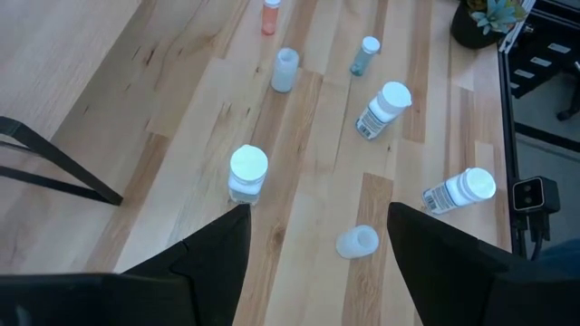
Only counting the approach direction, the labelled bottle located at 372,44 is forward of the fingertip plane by 37 centimetres.
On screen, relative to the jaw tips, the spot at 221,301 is lower.
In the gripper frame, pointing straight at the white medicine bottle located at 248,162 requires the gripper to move down.
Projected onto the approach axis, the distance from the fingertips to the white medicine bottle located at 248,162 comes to 19 centimetres.
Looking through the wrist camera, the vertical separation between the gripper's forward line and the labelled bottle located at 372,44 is 8 centimetres up.
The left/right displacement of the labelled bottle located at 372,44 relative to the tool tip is 10 centimetres right.
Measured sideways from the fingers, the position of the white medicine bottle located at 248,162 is 6 centimetres left.
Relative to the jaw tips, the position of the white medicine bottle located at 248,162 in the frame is higher.
